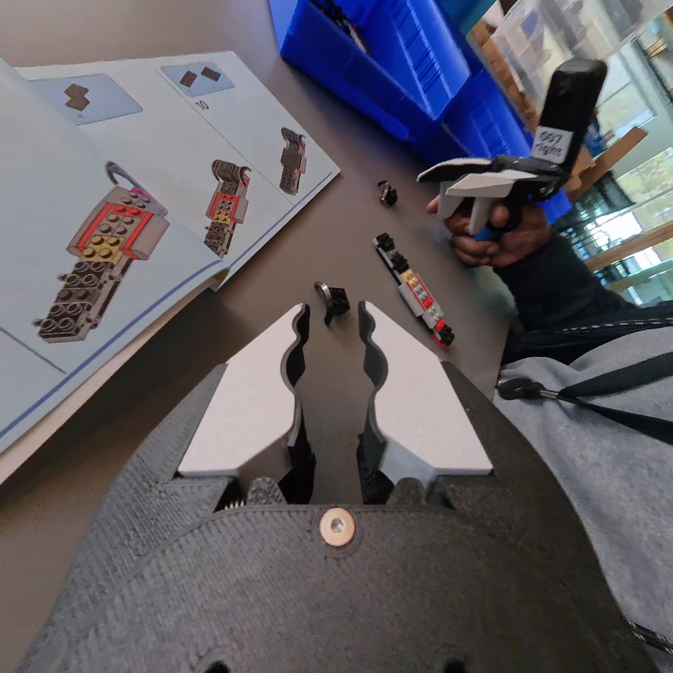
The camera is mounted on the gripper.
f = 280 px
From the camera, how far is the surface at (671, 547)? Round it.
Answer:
Somewhere near 16 centimeters.
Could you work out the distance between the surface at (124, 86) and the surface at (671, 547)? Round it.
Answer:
Somewhere around 41 centimeters.
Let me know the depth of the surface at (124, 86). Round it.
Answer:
Looks like 16 centimeters.
